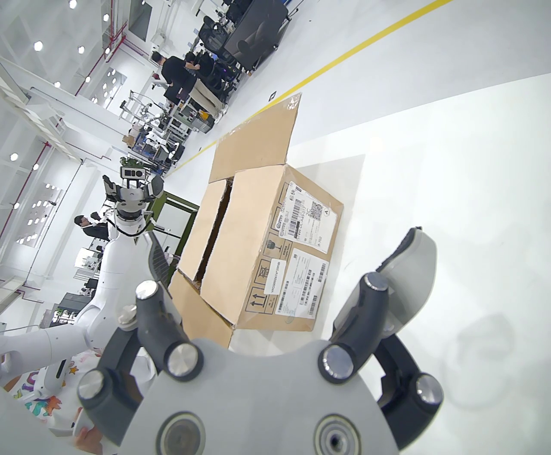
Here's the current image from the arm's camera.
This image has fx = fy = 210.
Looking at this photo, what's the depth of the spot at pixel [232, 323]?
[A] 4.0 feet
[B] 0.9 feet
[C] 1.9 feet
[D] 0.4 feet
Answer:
B
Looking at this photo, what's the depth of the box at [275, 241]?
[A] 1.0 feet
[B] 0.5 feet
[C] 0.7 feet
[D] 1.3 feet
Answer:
A
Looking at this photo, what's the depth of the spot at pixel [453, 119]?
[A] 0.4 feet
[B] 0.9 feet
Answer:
B
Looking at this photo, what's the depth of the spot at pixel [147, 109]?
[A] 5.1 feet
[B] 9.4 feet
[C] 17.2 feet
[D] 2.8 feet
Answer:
C
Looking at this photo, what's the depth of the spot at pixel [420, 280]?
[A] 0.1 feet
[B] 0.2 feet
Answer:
B
